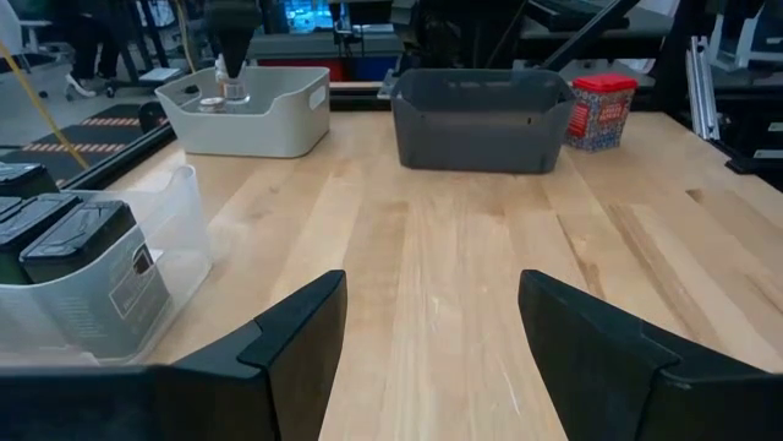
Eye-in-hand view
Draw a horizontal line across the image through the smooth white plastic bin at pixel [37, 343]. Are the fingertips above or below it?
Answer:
above
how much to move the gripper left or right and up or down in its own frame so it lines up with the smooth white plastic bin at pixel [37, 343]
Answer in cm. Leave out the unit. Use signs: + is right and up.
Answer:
[-21.0, -8.2]
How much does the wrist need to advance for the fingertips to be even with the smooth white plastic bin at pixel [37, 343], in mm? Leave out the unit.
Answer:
86
